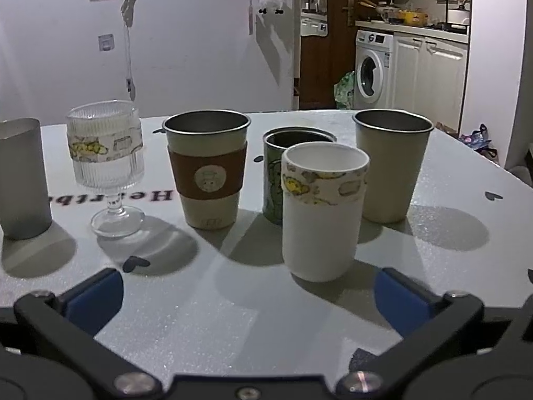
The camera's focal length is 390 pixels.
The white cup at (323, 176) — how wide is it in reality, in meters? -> 0.058 m
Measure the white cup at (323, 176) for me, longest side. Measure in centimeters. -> Probably 10.8 cm.
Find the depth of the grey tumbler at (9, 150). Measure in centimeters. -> Roughly 31.0 cm.
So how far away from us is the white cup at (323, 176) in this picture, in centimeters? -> Around 25.4 cm.
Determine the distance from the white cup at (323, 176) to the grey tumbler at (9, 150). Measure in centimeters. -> About 27.9 cm.
